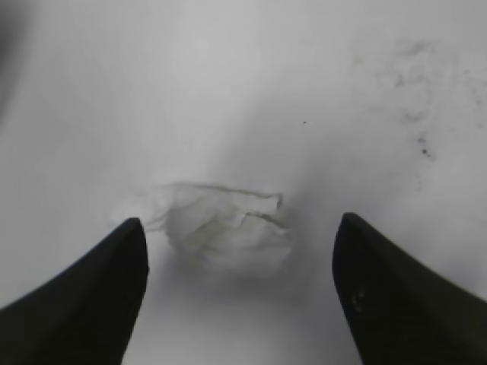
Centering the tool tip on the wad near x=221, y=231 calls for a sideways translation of 8 millimeters to the left.
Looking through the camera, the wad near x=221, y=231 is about 153 millimeters away.
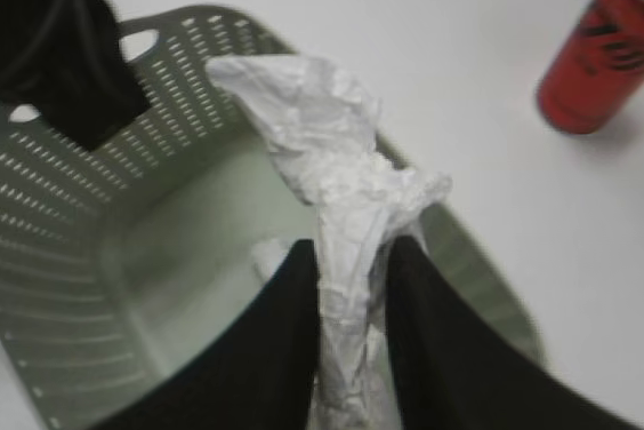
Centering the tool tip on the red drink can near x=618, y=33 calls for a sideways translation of 151 millimeters to the right.
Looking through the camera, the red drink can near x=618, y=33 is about 319 millimeters away.
